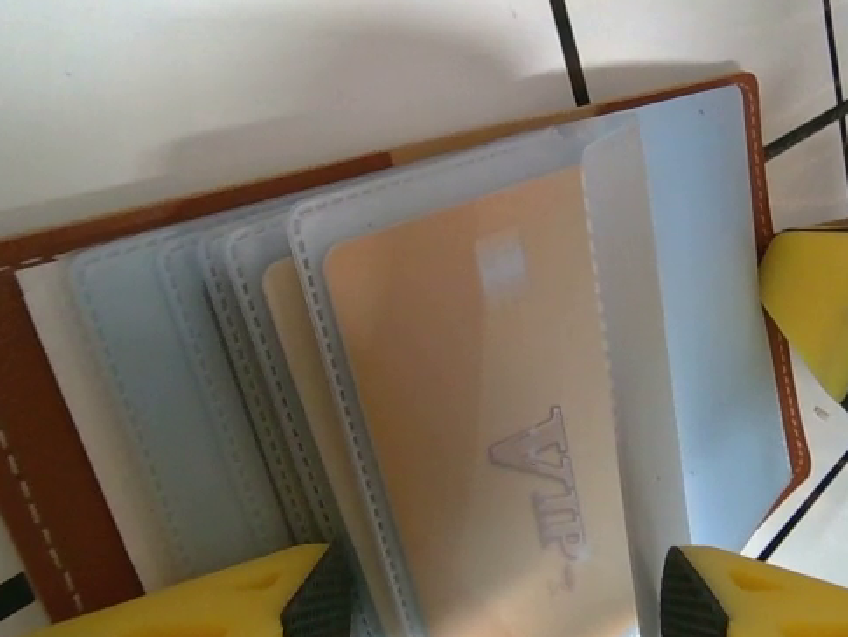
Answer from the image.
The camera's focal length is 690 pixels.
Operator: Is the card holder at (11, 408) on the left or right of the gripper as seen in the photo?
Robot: left
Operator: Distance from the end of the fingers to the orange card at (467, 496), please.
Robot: roughly 12 mm
